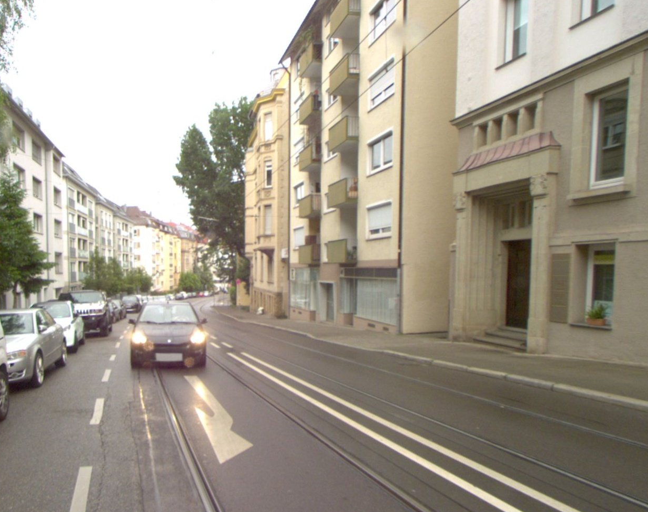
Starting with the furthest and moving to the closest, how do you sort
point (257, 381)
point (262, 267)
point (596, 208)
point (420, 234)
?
point (262, 267) > point (420, 234) > point (596, 208) > point (257, 381)

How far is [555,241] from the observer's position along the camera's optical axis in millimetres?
12496

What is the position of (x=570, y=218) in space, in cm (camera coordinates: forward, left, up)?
(1220, -507, 73)

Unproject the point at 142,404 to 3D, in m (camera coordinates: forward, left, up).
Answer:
(6.69, 2.76, -2.26)

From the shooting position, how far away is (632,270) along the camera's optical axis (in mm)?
10858

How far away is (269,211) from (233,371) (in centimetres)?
2730

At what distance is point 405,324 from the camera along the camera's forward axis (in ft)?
60.1

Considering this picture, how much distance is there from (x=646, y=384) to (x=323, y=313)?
17.6 metres

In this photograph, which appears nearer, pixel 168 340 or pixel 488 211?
pixel 168 340

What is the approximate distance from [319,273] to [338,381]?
1765 cm

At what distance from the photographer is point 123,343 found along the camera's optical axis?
14988mm

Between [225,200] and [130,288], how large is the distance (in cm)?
2640

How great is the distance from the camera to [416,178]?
60.6ft

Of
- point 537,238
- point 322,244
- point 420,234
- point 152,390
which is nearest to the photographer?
point 152,390

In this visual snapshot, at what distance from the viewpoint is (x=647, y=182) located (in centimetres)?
1083

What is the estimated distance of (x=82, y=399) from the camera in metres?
7.02

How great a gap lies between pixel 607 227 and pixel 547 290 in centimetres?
178

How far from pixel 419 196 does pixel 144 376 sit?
12.5 metres

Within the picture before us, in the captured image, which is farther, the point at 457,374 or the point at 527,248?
the point at 527,248

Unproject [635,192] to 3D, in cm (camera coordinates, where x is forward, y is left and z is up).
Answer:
(1098, -561, 112)

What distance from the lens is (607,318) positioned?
38.3 feet

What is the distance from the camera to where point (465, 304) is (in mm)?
14831

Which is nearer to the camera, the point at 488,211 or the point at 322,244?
the point at 488,211
